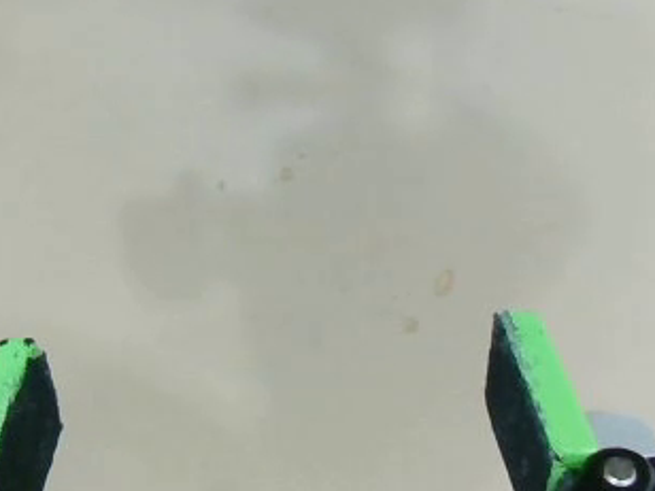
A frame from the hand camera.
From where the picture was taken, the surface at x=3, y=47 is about 27.9 centimeters away.
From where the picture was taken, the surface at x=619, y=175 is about 30.5 centimeters away.
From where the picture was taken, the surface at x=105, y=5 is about 27.8 centimeters away.
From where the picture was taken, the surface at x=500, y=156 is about 30.0 centimeters away.
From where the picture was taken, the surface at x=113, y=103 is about 28.7 centimeters away.
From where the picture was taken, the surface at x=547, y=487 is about 10.1 centimeters away.
